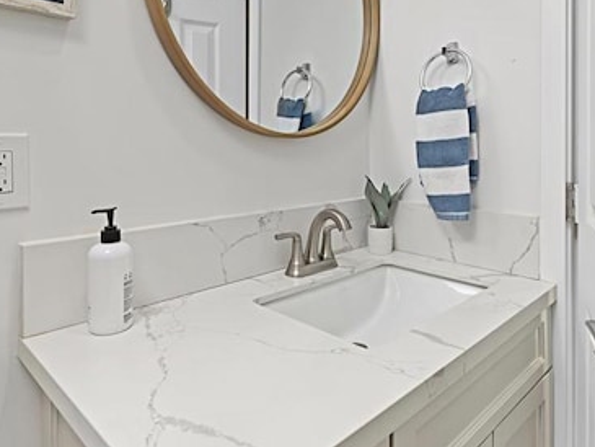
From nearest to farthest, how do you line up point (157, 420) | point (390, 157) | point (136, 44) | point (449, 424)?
1. point (157, 420)
2. point (449, 424)
3. point (136, 44)
4. point (390, 157)

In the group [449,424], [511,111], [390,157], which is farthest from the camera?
[390,157]

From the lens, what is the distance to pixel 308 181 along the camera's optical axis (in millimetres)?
1435

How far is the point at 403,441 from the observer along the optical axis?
70 cm

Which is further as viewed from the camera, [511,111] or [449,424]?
[511,111]

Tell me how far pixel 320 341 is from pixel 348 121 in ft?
2.80

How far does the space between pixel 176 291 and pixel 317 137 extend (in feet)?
1.98

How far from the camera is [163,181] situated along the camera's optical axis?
1118mm

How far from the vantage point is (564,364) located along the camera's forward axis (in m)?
1.16

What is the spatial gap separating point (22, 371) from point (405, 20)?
4.34ft

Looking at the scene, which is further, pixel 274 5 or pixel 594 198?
pixel 274 5

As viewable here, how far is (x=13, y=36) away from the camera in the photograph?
2.99ft

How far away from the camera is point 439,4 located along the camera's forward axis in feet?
4.56

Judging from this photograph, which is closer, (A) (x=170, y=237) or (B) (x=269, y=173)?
(A) (x=170, y=237)

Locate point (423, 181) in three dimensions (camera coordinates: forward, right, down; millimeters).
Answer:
(1395, 364, -120)

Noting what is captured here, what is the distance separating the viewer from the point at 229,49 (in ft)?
3.98

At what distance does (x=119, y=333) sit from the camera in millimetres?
949

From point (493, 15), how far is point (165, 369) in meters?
1.17

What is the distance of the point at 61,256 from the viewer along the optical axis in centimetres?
98

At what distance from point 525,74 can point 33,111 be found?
1113 millimetres

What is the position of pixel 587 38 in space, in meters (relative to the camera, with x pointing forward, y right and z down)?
(0.95, 0.59, -0.37)

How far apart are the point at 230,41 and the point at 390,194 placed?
2.16ft

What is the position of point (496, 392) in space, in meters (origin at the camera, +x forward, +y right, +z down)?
(0.96, 0.40, 0.33)
